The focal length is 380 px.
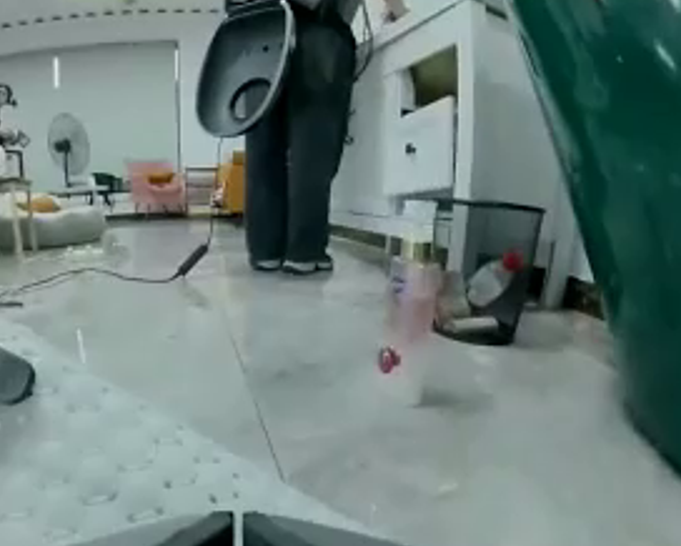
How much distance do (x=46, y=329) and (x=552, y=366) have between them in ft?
3.233

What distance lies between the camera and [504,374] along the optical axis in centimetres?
60.3

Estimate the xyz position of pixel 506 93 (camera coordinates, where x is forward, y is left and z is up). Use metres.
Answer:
(0.909, -0.418, 0.439)

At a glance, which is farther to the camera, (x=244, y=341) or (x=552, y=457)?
(x=244, y=341)

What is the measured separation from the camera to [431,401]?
0.492 metres

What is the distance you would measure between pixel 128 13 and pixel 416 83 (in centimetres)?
539.4

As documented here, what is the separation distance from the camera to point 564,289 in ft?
3.763

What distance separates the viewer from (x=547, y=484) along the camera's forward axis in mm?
338

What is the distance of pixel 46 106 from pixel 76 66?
2.335 feet

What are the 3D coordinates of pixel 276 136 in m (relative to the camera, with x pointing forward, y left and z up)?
(1.259, 0.203, 0.468)

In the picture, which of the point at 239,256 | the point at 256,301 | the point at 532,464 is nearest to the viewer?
the point at 532,464

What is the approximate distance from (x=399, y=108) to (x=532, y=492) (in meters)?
1.091

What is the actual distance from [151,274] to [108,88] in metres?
4.895

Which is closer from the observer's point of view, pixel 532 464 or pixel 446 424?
pixel 532 464

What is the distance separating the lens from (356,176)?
1.415 metres

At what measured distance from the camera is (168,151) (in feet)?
16.367

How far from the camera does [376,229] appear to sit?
4.295 ft

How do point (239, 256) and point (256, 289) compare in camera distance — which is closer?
point (256, 289)

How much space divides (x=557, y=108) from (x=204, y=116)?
96.5 centimetres

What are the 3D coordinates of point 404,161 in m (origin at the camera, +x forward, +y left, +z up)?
(1.090, -0.185, 0.315)

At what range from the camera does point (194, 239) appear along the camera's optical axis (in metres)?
2.373

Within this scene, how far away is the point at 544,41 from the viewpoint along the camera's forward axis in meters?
0.483

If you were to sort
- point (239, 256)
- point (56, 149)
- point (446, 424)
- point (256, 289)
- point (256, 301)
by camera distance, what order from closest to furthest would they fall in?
point (446, 424) < point (256, 301) < point (256, 289) < point (239, 256) < point (56, 149)
